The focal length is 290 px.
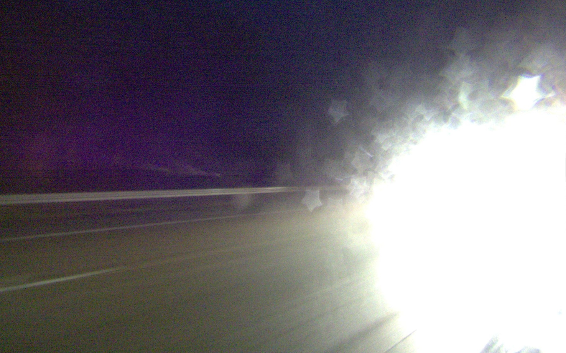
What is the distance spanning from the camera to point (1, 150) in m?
13.9

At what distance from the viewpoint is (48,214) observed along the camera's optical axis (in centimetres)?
996

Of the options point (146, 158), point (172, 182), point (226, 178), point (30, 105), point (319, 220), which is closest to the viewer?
point (319, 220)

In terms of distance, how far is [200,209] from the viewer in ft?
43.2

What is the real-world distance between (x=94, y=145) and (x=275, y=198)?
10929 millimetres

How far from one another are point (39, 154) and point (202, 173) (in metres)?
11.0

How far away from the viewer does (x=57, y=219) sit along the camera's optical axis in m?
10.1

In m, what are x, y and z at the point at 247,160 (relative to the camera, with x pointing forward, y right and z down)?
(24.44, -2.62, -1.06)

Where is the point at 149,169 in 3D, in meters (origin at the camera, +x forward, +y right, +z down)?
(18.14, -8.08, -0.21)

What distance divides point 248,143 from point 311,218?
1853 cm

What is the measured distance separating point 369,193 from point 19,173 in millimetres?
21584

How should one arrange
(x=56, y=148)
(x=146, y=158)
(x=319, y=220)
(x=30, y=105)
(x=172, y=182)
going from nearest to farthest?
(x=319, y=220) → (x=30, y=105) → (x=56, y=148) → (x=146, y=158) → (x=172, y=182)

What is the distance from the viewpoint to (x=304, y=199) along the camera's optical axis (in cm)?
1718

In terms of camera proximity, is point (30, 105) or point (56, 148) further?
point (56, 148)

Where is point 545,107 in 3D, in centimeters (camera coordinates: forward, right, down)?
(202, 184, -44)

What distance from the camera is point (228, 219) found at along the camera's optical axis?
379 inches

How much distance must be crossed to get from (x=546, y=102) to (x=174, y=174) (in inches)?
824

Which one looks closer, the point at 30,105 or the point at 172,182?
the point at 30,105

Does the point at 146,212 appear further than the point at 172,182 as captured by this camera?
No

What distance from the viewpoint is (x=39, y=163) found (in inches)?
589

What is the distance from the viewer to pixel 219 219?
945 centimetres

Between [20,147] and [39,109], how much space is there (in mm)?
2278

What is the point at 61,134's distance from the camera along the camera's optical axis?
13.9 m
